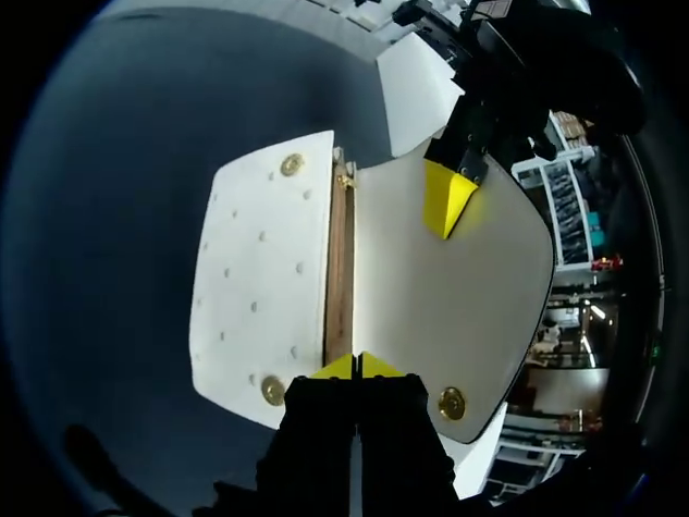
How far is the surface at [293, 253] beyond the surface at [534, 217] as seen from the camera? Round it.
Estimated 3 inches.
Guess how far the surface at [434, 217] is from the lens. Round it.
It's 5 inches away.
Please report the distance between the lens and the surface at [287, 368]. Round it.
I'd say 5 inches.
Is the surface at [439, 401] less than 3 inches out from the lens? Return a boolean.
False
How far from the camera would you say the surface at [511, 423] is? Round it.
Its depth is about 66 inches.
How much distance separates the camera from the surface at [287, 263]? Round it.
Maybe 6 inches.
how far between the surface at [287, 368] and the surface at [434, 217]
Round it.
They're about 5 inches apart.
